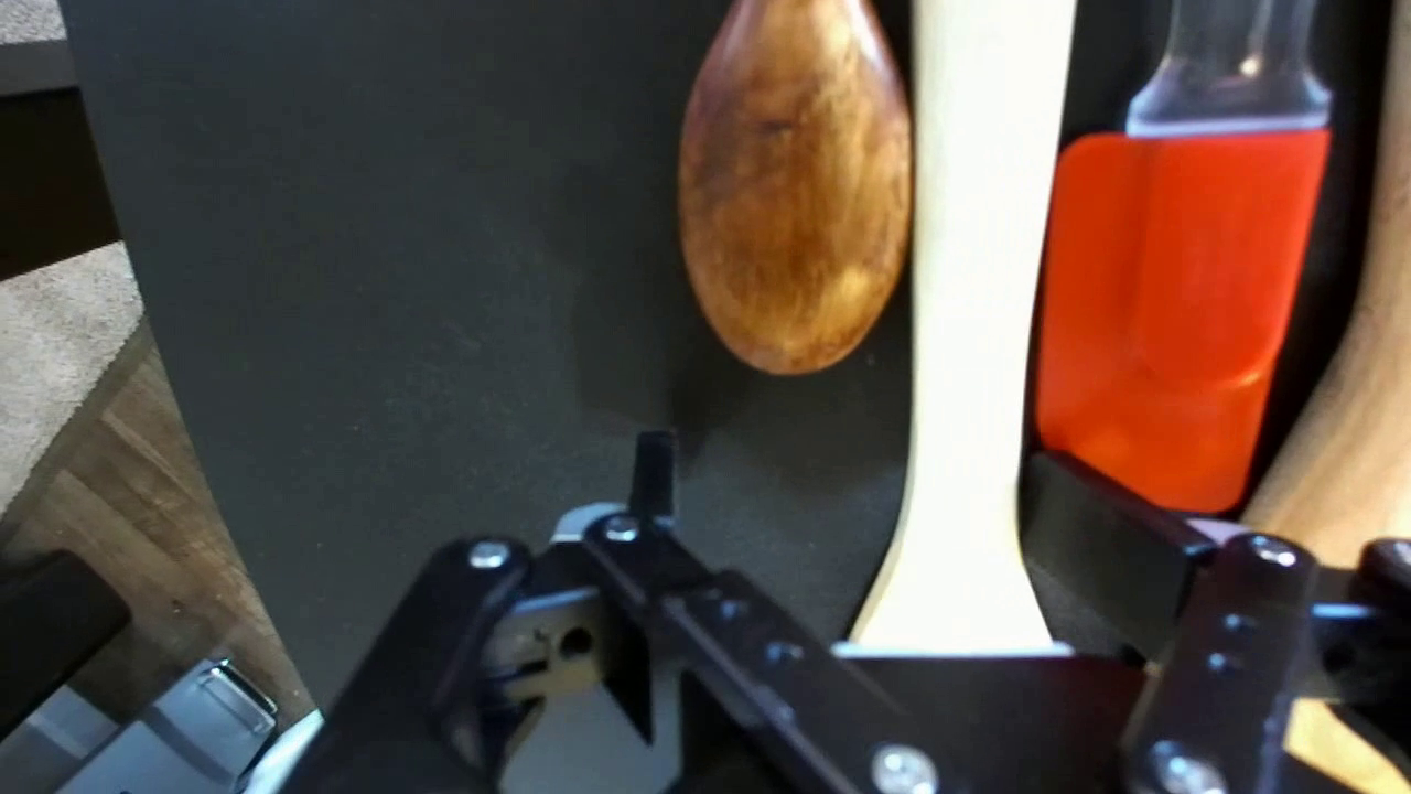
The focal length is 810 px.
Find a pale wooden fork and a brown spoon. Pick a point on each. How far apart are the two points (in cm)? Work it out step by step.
Pale wooden fork: at (980, 330), depth ≈ 14.0 cm
Brown spoon: at (794, 200), depth ≈ 12.7 cm
Offset in the image plane ≈ 3.9 cm
Depth offset = 14.0 - 12.7 = 1.3 cm
Straight-line distance = √(offset in the image plane² + depth offset²) = √(3.9² + 1.3²) = 4.1 cm
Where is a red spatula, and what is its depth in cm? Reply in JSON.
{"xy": [1185, 298], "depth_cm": 13.6}
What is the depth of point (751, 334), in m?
0.141
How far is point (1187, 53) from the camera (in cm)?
12.3
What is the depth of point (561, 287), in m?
0.161
